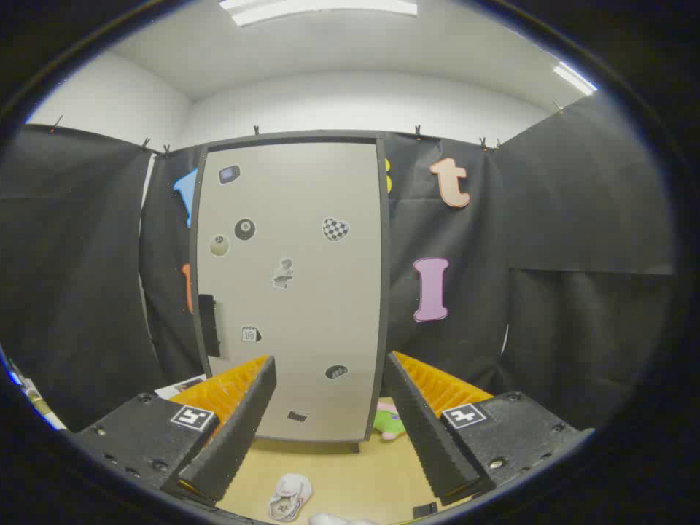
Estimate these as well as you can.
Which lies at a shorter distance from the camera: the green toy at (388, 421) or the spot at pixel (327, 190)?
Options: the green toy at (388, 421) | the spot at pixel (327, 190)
the spot at pixel (327, 190)
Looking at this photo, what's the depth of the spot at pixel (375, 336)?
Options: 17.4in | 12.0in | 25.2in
17.4in
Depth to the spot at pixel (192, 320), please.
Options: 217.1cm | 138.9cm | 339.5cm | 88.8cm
88.8cm
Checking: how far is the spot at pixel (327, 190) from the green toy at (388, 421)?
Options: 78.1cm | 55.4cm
78.1cm
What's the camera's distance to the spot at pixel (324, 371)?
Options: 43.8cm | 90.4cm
43.8cm
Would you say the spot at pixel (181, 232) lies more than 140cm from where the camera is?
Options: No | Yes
No
